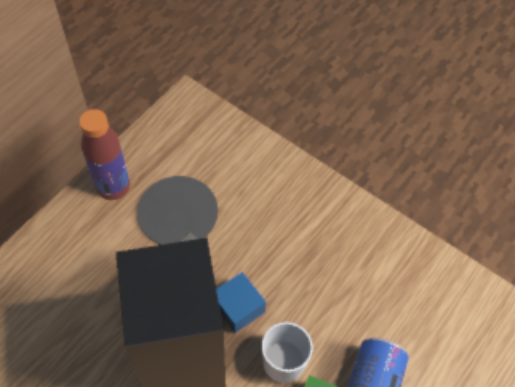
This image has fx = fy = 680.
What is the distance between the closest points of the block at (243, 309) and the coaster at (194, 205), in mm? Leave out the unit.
76
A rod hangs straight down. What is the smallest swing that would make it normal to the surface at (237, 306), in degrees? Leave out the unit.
0
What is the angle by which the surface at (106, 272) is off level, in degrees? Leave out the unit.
0
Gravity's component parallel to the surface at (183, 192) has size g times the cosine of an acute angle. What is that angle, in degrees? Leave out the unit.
90
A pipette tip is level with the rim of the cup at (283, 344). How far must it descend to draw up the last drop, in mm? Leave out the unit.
54
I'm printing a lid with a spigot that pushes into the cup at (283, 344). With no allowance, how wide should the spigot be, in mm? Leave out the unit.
50
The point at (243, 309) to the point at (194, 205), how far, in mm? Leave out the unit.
166
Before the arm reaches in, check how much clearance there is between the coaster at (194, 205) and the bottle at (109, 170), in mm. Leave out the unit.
21
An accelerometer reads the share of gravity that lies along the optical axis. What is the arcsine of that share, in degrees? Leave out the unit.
60
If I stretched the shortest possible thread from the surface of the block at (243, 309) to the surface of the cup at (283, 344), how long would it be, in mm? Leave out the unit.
34
